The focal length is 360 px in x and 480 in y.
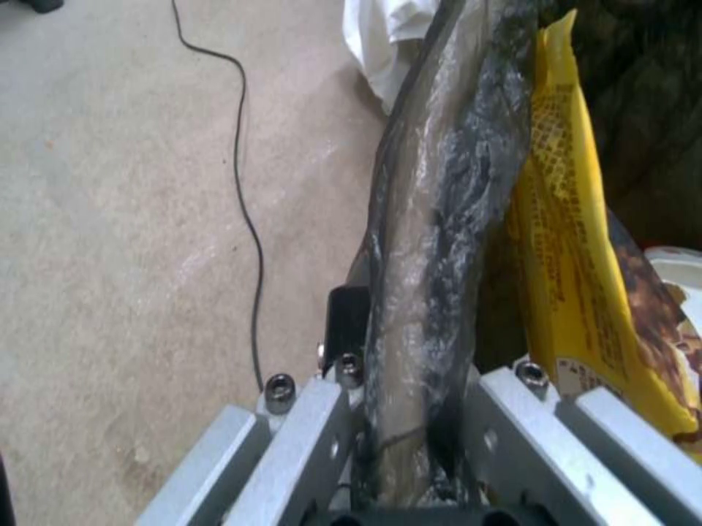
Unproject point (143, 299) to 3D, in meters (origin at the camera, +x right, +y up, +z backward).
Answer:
(-0.335, -0.043, -0.578)

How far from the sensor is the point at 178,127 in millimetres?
807

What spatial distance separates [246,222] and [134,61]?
58.2cm

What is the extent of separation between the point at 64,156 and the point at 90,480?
0.572m

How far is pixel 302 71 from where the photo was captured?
91.1 centimetres

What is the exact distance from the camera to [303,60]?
932mm

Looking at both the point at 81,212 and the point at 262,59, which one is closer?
the point at 81,212

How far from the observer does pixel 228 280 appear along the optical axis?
59.7cm

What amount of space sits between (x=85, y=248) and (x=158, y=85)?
0.407 m

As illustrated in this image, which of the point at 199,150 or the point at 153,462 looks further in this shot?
the point at 199,150

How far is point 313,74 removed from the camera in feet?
2.962

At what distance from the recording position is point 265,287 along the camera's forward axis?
1.933ft

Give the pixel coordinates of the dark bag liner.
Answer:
[431, 241]

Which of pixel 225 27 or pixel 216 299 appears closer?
pixel 216 299

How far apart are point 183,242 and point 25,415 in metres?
0.281

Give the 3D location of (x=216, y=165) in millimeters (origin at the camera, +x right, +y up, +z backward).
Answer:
(-277, 155, -741)

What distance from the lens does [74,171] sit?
73.7cm

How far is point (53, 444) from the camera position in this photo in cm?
46.5
